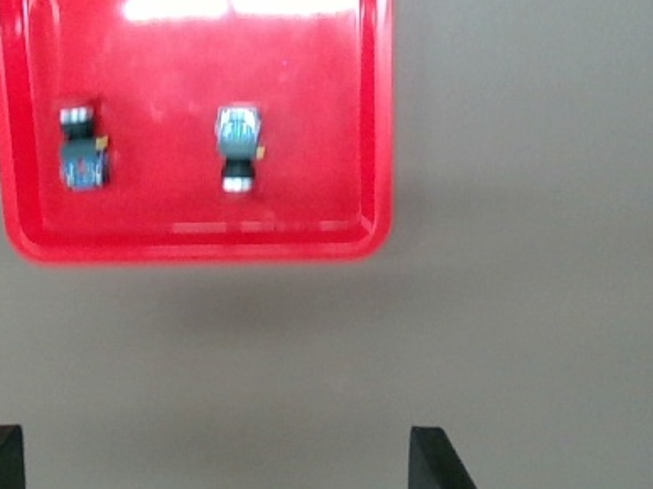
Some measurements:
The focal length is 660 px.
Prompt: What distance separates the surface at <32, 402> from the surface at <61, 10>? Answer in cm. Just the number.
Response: 37.2

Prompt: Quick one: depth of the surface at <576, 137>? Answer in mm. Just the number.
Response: 579

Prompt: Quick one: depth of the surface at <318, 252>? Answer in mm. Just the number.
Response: 567

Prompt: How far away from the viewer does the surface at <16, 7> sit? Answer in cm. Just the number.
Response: 51.3

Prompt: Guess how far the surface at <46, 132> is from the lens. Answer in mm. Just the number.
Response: 551

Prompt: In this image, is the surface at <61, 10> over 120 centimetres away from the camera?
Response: No.

